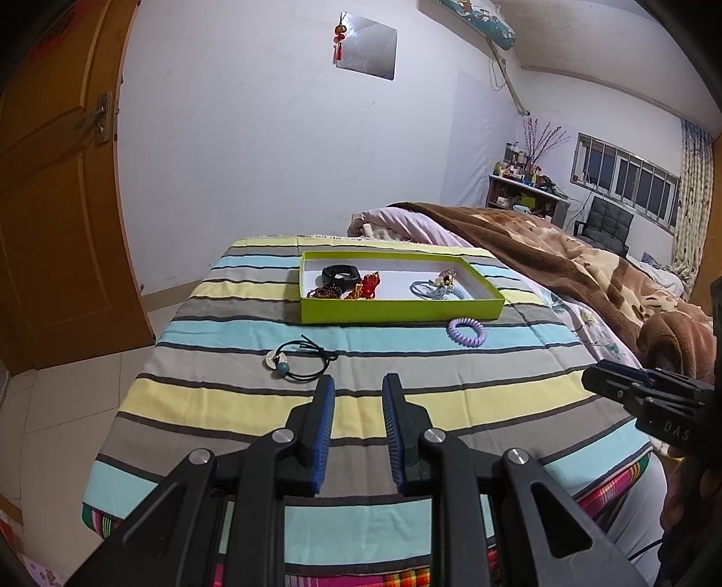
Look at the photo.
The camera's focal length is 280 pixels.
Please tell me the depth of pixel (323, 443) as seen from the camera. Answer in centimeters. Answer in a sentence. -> Pixel (323, 443) sits 7.9 cm from the camera.
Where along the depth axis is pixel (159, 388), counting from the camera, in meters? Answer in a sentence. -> Relative to the camera, pixel (159, 388) sits at a depth of 0.208 m.
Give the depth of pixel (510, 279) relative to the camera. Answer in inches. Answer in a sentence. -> Pixel (510, 279) is at a depth of 19.1 in.
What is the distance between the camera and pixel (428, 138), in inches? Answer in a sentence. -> From where the picture was taken, pixel (428, 138) is about 61.2 in away.
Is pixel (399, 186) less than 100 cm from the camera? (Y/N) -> N
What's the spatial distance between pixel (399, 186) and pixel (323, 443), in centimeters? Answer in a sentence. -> The 3D distance between pixel (399, 186) and pixel (323, 443) comes to 179.1 cm.
